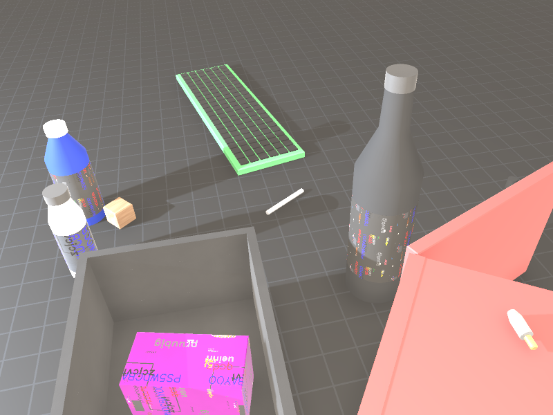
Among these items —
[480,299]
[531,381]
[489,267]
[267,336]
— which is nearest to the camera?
[531,381]

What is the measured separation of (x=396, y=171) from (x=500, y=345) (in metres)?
0.20

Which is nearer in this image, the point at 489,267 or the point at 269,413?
the point at 269,413

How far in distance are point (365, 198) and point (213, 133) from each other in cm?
48.6

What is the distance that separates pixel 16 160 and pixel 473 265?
82.2cm

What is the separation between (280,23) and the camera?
1.43 m

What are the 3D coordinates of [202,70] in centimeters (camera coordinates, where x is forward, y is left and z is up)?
(116.8, 17.7, 33.0)

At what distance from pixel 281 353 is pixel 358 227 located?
0.19 m

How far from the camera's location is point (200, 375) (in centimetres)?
46.8

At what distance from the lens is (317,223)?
2.468 feet

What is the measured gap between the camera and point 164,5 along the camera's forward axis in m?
1.60

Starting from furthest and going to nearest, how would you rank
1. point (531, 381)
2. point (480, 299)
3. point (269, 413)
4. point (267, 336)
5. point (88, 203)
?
point (88, 203), point (269, 413), point (267, 336), point (480, 299), point (531, 381)

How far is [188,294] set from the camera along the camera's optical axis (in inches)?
24.03

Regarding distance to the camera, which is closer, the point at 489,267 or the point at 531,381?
the point at 531,381

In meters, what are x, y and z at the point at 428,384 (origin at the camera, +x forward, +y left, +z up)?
(0.344, -0.108, -0.126)

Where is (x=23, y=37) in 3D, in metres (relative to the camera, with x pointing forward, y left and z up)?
(1.428, 0.745, 0.501)

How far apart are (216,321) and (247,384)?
0.419 feet

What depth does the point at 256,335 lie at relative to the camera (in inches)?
23.41

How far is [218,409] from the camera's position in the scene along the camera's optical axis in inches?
19.02

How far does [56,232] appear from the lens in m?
0.62

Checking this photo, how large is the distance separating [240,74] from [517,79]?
0.64m

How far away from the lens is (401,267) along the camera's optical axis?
0.60m
